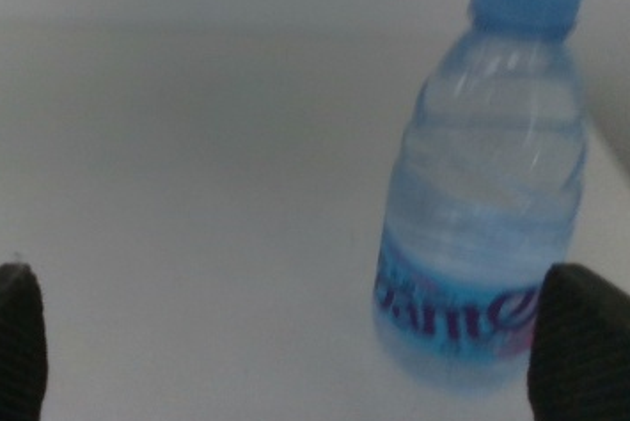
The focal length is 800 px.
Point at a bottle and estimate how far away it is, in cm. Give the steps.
Position in the image: (485, 183)
Edge pixels: (400, 150), (580, 193)
Size in the image = √((580 - 400)² + (193 - 150)²) = 185 px
True size ≈ 5.9 cm
Depth = focal length · true size / size in the image = 800 · 5.9 / 185 = 25.5 cm
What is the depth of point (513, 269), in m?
0.27
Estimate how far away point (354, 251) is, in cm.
37.6
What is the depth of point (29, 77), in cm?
50.4
